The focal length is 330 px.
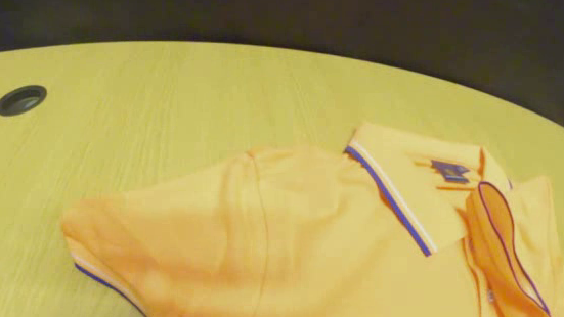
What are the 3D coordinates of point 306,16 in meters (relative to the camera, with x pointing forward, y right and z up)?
(0.381, 0.046, 0.199)

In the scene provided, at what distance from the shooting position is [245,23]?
0.38 meters

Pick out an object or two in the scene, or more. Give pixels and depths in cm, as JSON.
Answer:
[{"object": "orange polo shirt", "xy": [324, 275], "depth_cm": 17.1}]

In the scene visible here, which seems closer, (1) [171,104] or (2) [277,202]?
(2) [277,202]

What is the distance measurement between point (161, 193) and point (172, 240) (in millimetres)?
37

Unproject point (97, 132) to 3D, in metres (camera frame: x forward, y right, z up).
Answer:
(0.219, -0.137, 0.025)

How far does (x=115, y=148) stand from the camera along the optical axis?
0.21m

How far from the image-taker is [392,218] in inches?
8.73

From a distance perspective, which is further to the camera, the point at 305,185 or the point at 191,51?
the point at 191,51

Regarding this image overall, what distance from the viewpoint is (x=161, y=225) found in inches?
6.52

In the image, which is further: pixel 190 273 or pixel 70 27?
pixel 70 27

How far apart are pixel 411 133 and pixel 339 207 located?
15.7 cm

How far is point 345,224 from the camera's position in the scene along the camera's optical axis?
202mm

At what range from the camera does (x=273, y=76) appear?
1.110 ft

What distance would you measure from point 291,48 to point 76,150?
0.31 meters

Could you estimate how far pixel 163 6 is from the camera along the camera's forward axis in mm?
344

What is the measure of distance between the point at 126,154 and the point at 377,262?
18.5 cm

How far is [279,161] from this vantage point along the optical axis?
9.08 inches
